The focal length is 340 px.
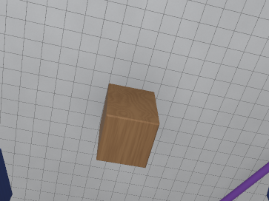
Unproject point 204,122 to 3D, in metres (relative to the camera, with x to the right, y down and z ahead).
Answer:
(0.062, 0.020, 0.297)

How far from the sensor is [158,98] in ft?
0.93

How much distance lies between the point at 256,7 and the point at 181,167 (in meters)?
0.16

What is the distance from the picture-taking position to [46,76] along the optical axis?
27.1 cm

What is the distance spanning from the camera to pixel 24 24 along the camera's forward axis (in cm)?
25.0

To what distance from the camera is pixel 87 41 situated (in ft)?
0.85

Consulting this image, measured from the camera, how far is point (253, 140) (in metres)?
0.31

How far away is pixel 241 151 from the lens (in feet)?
1.03

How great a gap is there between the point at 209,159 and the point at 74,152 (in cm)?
12.6

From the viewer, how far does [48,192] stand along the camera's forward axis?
1.089 ft

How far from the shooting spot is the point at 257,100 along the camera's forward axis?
287 millimetres

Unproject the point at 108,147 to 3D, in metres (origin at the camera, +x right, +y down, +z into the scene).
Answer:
(-0.019, 0.034, 0.245)

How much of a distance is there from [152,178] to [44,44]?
16.3 cm
